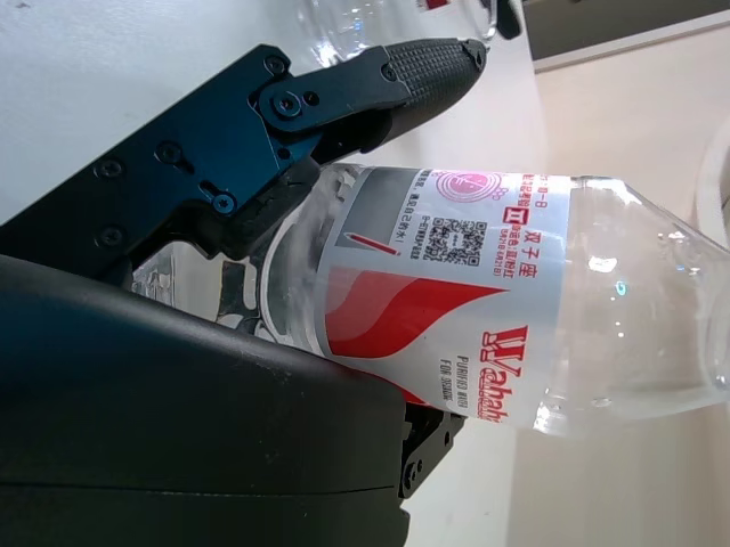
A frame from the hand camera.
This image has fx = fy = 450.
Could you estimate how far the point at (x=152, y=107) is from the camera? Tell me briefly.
Roughly 15.8 cm from the viewpoint.
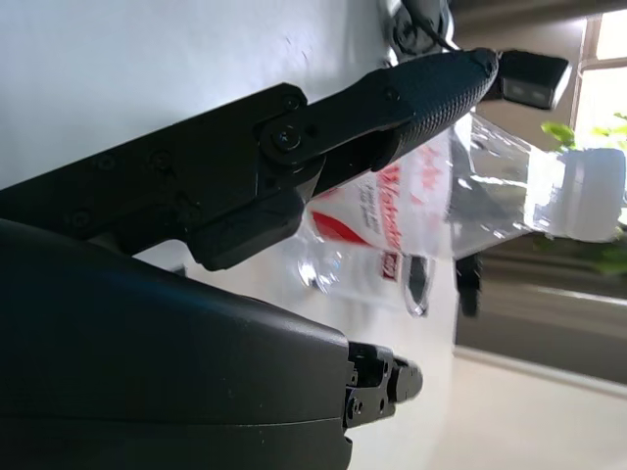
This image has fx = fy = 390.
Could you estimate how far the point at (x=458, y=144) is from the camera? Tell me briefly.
Roughly 14.2 cm from the viewpoint.
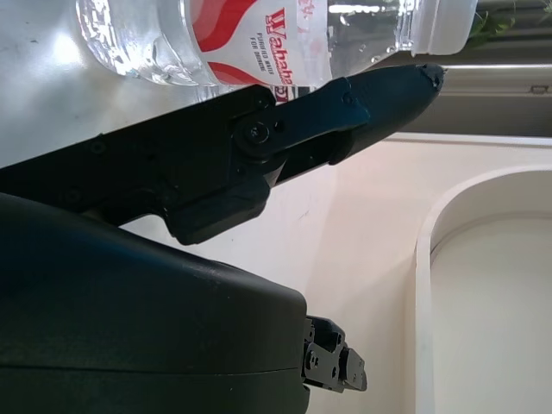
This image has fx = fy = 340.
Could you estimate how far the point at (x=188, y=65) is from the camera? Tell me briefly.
Roughly 16.3 cm from the viewpoint.
